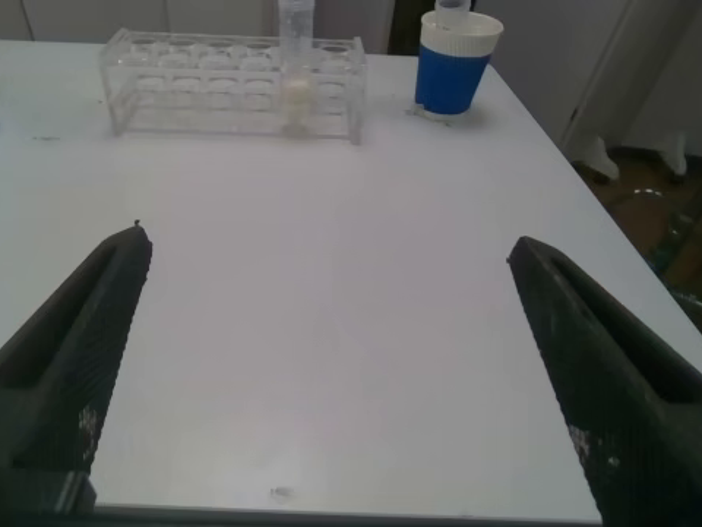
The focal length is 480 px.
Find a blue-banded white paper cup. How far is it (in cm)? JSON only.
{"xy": [458, 46], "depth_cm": 44.1}
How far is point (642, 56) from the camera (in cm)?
146.4
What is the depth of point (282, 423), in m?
0.242
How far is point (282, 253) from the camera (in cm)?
33.7
